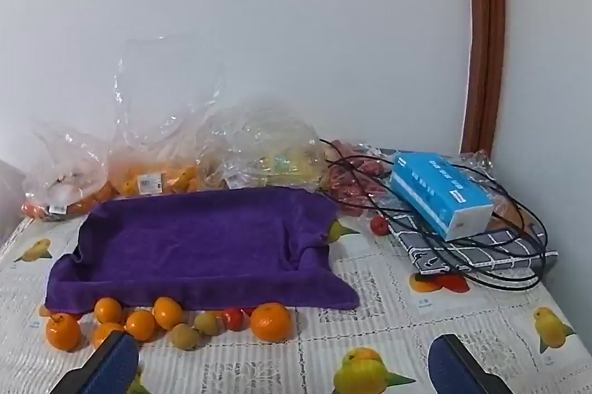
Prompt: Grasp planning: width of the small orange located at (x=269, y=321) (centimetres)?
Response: 4.2 cm

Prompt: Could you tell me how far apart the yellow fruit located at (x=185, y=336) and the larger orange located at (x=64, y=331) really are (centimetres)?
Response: 14.5 cm

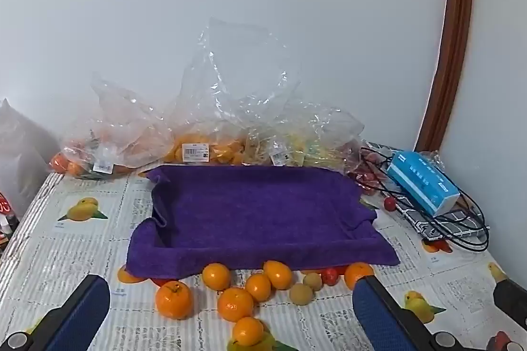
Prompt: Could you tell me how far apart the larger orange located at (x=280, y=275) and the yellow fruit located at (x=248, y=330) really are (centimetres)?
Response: 9.0 cm

